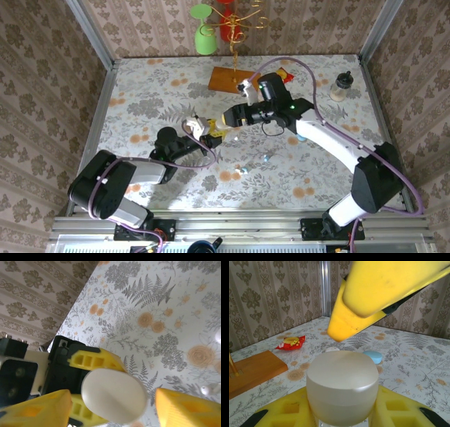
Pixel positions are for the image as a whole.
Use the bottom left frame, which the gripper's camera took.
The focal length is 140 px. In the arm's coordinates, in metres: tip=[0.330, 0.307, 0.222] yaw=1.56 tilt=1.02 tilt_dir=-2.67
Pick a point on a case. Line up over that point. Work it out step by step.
Case: pixel (114, 395)
Where the gripper would land: (126, 396)
Error right in the picture ≈ -0.010 m
Error up in the picture ≈ 0.000 m
Picture right, in the arm's axes = (cos(yaw), sin(yaw)) = (cos(1.56), sin(1.56)) = (0.011, 1.000)
Picture up, in the arm's axes = (-sin(yaw), cos(yaw)) = (-1.000, 0.011)
Move = error right · picture right + error up · picture up = -0.010 · (0.011, 1.000) + 0.000 · (-1.000, 0.011) = (0.000, -0.010) m
New position = tip + move = (0.330, 0.307) + (0.000, -0.010) = (0.330, 0.297) m
Distance to move = √(0.000² + (-0.010)²) = 0.010 m
Already lined up (within 0.02 m)? 0.010 < 0.02, so yes
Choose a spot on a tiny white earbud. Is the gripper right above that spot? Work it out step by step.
Tiny white earbud: pixel (209, 390)
Where the gripper would land: (126, 396)
Error right in the picture ≈ 0.047 m
Error up in the picture ≈ 0.011 m
Picture right, in the arm's axes = (cos(yaw), sin(yaw)) = (cos(1.56), sin(1.56)) = (0.011, 1.000)
Picture up, in the arm's axes = (-sin(yaw), cos(yaw)) = (-1.000, 0.011)
Move = error right · picture right + error up · picture up = 0.047 · (0.011, 1.000) + 0.011 · (-1.000, 0.011) = (-0.010, 0.047) m
New position = tip + move = (0.330, 0.307) + (-0.010, 0.047) = (0.320, 0.354) m
Distance to move = √((-0.010)² + 0.047²) = 0.048 m
Lined up (within 0.02 m)? 0.048 ≥ 0.02, so no
